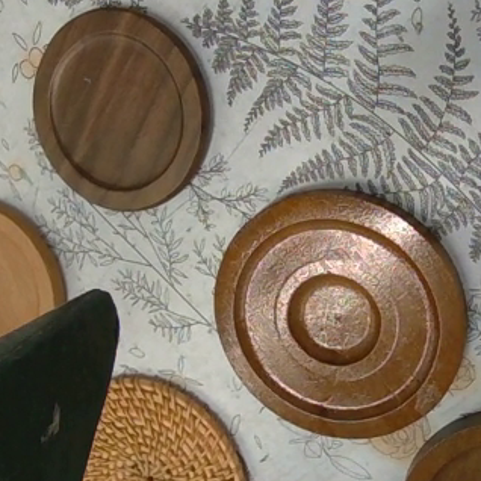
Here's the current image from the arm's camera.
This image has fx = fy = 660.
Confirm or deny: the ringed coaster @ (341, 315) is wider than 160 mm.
No
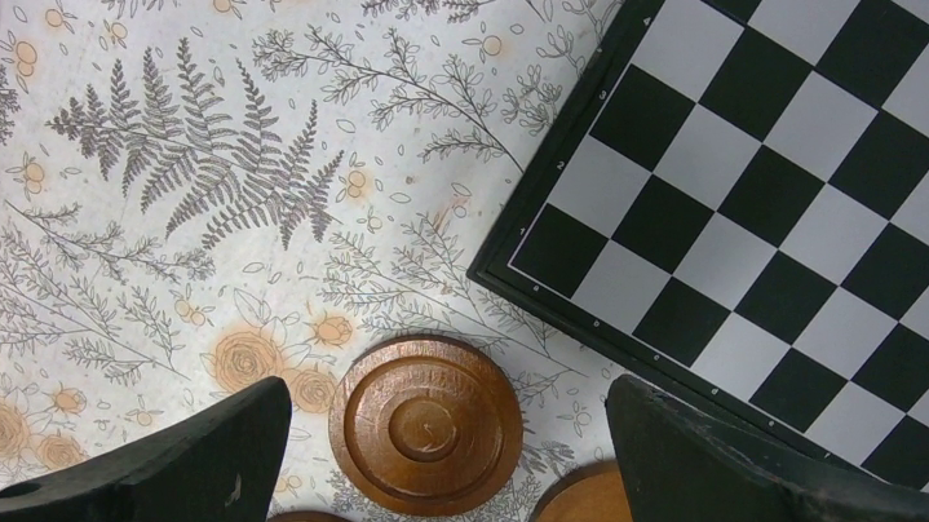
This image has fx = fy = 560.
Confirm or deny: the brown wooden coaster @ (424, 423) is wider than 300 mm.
No
